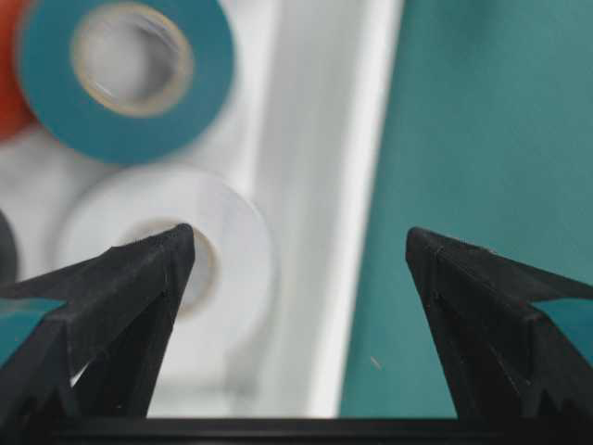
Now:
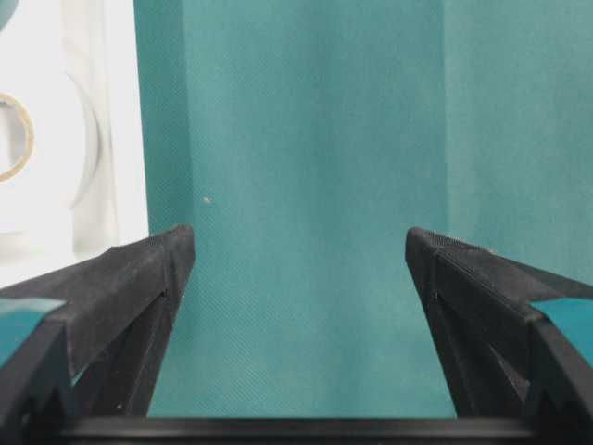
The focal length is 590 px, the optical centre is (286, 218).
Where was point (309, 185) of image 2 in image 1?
hidden
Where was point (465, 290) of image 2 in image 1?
on the gripper
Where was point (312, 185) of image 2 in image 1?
hidden
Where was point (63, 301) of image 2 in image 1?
on the gripper
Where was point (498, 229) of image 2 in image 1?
out of view
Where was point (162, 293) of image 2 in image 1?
on the gripper
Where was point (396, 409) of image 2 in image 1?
out of view
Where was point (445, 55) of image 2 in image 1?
out of view
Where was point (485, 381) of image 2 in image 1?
on the gripper
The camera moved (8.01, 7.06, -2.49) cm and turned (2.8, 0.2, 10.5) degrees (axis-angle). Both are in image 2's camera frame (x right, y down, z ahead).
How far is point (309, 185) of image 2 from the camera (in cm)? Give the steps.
Match in image 1: hidden, so can't triangulate
Depth by eye ≈ 25.5 cm
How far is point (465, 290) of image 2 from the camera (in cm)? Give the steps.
Match in image 1: it moves with the camera, so can't triangulate
Depth by eye ≈ 12.0 cm
